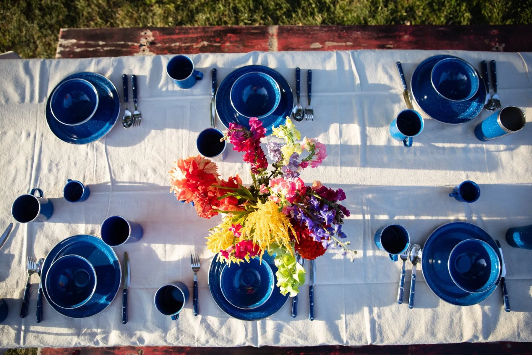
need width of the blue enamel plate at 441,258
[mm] About 257 mm.
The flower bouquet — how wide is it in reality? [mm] About 446 mm.
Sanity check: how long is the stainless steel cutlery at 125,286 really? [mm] About 231 mm.
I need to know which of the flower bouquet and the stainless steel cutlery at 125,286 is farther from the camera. The stainless steel cutlery.
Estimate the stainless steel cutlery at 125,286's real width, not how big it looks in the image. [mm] About 19 mm.
